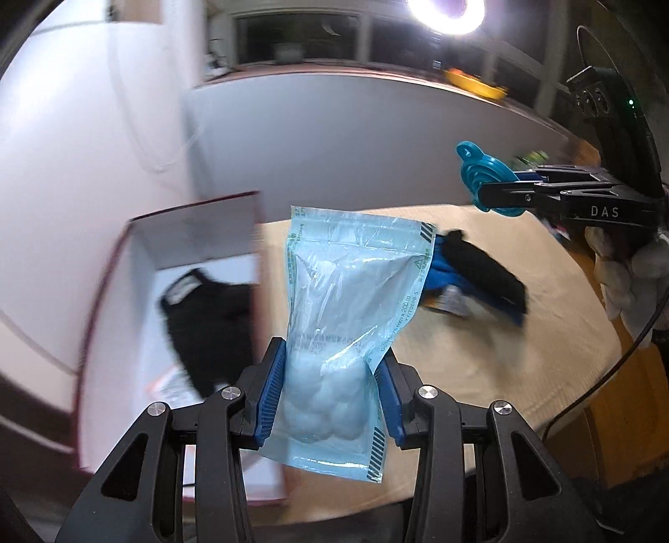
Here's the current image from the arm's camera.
Question: Locate the striped tablecloth with one point.
Answer: (x=481, y=355)

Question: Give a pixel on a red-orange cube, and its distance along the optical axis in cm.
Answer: red-orange cube not found

Question: Estimate the depth separation of the surface at (x=120, y=225) relative to the surface at (x=425, y=426). Report lengths in cm. A rough figure will do. Leave out the unit.
Answer: 19

Question: Point to the grey partition.
Answer: (x=335, y=138)

